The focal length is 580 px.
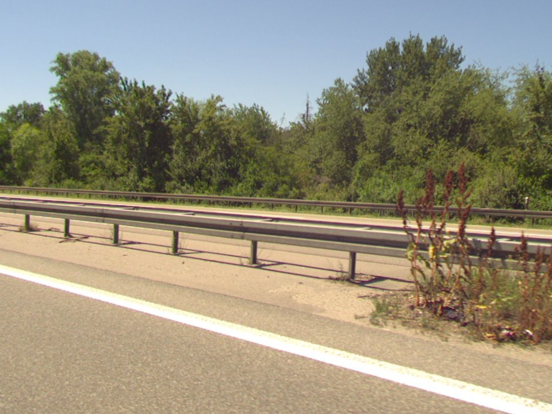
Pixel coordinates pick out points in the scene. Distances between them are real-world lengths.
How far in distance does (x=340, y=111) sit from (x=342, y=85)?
21.4 ft

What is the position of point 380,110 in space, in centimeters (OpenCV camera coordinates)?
(1105, -980, 5931)

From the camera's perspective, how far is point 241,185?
4196 cm

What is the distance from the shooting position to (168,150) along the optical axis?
48.8 m

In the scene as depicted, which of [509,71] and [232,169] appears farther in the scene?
[509,71]

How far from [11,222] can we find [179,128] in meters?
28.4

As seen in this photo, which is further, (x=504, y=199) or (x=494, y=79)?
(x=494, y=79)

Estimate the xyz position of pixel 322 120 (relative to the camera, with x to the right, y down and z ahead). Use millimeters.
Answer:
(5646, -10148, 68577)

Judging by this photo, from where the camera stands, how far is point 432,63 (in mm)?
60099

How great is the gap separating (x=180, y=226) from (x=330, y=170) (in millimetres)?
51964

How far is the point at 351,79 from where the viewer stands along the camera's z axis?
63175mm

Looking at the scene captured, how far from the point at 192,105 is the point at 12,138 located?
39356 mm

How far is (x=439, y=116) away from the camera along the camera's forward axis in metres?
54.1

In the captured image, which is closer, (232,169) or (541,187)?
(541,187)

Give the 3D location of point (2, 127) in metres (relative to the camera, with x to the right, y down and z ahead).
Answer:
(-35.18, -10.13, 75.51)

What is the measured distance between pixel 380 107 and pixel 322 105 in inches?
444

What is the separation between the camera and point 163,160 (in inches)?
1868

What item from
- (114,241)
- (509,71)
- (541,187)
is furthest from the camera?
(509,71)

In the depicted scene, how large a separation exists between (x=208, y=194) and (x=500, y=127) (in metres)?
25.1

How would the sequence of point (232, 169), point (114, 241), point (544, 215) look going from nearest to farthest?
point (114, 241), point (544, 215), point (232, 169)

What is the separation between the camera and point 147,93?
4929 centimetres

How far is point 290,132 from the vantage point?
67.6 m

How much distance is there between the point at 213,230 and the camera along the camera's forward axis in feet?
31.0
